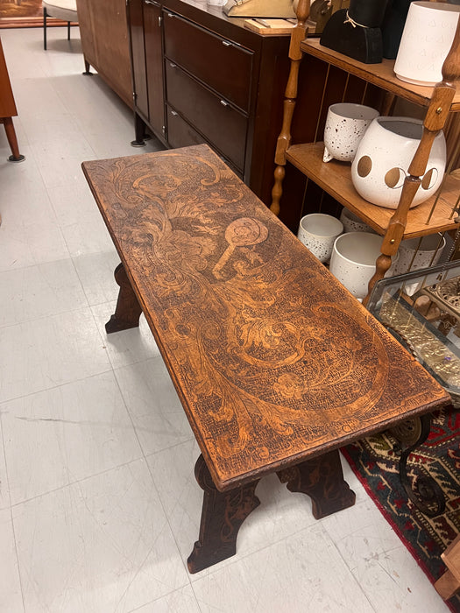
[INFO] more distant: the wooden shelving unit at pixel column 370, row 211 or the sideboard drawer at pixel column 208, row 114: the sideboard drawer
